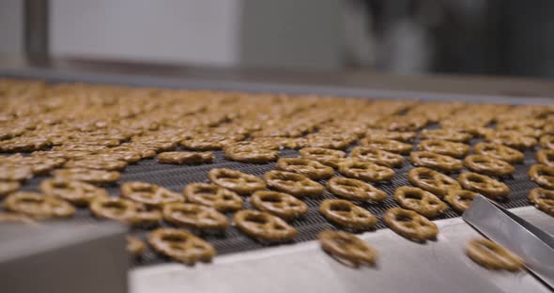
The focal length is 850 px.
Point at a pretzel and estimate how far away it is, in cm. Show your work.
Location: (38, 206)
Endpoints: (4, 200), (74, 210)
Apparent span = sqrt((74 - 4)^2 + (210 - 200)^2) = 71 px
True span: about 4.8 cm
Distance from the camera = focal length * true span / apparent span = 850 * 4.8 / 71 = 57.5 cm
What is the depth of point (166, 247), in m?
0.562
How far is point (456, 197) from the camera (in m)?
0.719
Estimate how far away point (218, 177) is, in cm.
69.7
